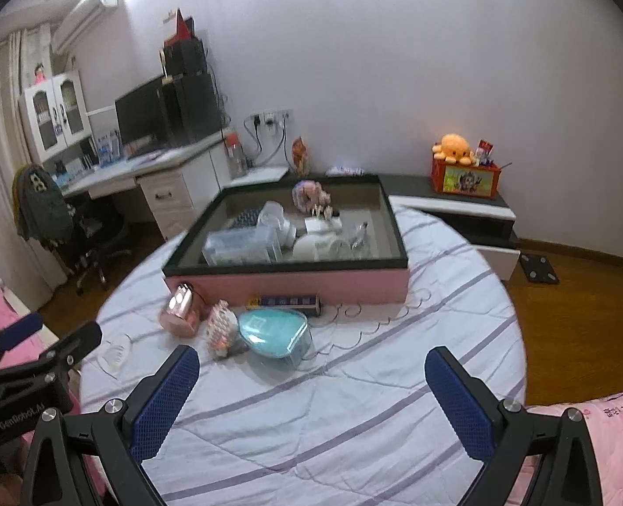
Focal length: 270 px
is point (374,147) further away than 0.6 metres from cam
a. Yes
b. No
a. Yes
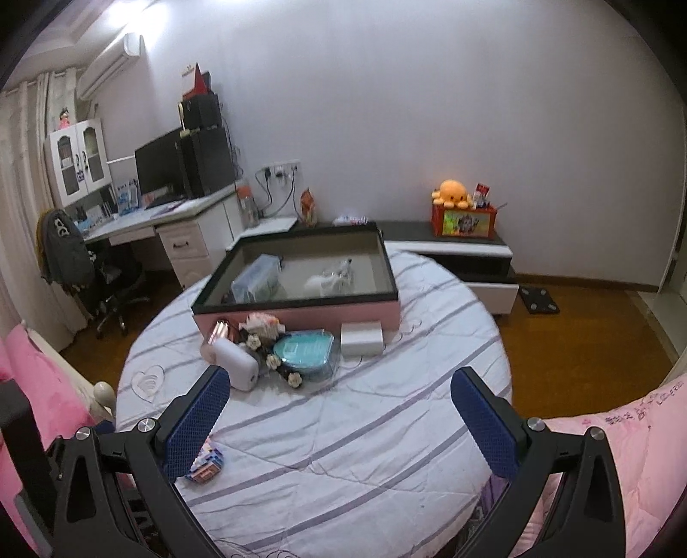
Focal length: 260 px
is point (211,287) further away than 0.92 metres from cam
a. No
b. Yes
a. No
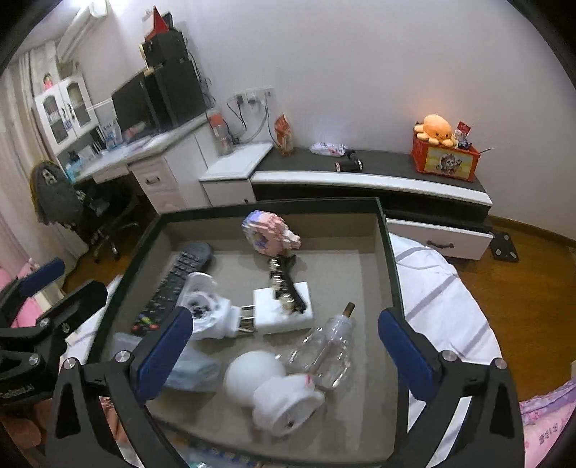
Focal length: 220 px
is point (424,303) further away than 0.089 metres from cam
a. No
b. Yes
b. Yes
